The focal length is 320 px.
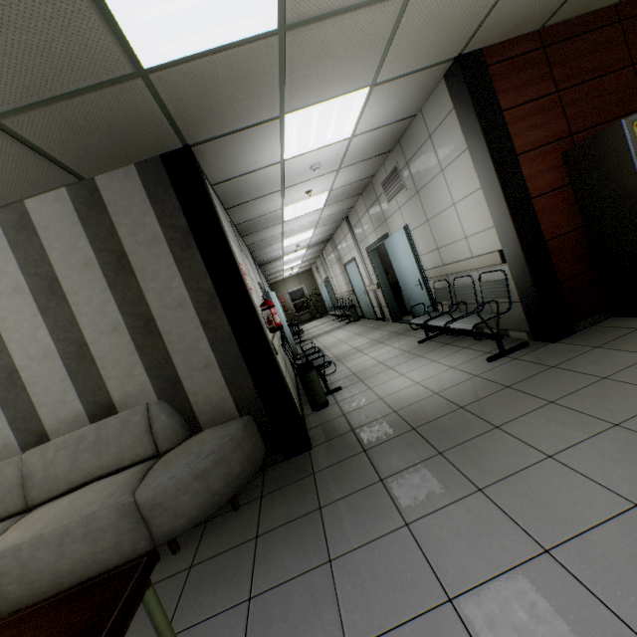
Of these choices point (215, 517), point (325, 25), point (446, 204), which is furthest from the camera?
point (446, 204)

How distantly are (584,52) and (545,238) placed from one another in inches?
83.5

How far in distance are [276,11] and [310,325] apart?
16172 mm

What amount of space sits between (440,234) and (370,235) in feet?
10.4

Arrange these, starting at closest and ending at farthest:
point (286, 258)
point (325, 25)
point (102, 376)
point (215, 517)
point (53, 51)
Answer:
1. point (53, 51)
2. point (325, 25)
3. point (215, 517)
4. point (102, 376)
5. point (286, 258)

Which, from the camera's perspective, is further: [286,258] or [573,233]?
[286,258]

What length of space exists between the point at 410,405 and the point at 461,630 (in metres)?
2.22

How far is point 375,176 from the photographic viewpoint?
6.44 metres

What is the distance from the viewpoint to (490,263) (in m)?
4.08

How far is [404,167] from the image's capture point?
5262 mm

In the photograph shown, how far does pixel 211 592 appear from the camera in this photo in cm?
198

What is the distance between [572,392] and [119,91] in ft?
13.4

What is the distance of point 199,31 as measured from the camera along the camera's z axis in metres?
2.01

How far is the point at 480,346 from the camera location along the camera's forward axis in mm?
4387

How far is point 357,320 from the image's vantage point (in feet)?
39.4

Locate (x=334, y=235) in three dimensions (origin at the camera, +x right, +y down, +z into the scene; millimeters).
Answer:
(596, -3015, 11555)

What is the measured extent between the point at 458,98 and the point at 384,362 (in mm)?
3724

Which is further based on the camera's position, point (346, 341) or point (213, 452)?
point (346, 341)

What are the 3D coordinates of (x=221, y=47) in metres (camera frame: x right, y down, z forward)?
(-0.67, -1.87, 2.20)

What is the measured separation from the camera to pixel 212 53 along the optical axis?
2.21m

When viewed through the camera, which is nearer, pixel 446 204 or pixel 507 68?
pixel 507 68

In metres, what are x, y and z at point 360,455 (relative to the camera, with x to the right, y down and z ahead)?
(0.38, 1.23, 2.86)

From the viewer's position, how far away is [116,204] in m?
3.08
